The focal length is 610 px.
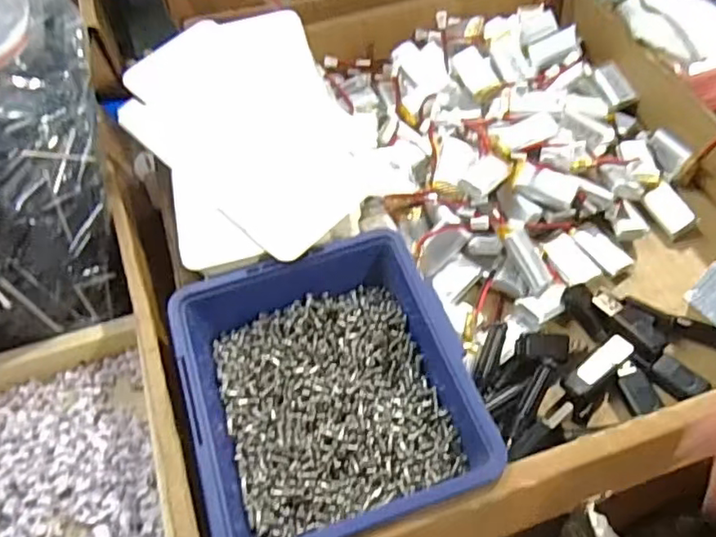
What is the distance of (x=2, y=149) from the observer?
30.8cm

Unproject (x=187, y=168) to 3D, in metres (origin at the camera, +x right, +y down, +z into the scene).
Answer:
(-0.094, -0.054, 0.350)

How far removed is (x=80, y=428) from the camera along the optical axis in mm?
322

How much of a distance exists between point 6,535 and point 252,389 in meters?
0.134

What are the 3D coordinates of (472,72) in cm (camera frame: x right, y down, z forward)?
(8.3, -14.0, 44.4)

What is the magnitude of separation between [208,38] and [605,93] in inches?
11.11

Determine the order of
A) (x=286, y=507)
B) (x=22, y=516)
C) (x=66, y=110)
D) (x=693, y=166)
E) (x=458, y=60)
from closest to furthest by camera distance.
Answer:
(x=286, y=507) < (x=22, y=516) < (x=66, y=110) < (x=693, y=166) < (x=458, y=60)

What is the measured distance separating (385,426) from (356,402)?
0.023 meters

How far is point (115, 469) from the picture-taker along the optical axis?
11.89 inches

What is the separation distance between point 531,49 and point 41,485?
430mm

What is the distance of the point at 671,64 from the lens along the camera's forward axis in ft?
1.348

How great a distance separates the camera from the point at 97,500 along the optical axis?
296 millimetres

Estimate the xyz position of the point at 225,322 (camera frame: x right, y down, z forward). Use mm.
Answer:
(-68, 29, 320)

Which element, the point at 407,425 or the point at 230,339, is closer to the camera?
the point at 407,425

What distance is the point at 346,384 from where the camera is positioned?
1.002 feet

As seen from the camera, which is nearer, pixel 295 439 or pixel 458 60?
pixel 295 439

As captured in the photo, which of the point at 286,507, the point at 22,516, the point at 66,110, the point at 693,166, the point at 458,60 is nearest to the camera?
the point at 286,507

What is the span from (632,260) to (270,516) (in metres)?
0.259

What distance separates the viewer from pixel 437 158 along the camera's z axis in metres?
0.381

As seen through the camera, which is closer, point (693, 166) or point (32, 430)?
point (32, 430)

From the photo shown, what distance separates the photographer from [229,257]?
32.5 centimetres

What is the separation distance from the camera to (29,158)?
1.049ft

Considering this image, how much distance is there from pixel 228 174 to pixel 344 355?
0.128m
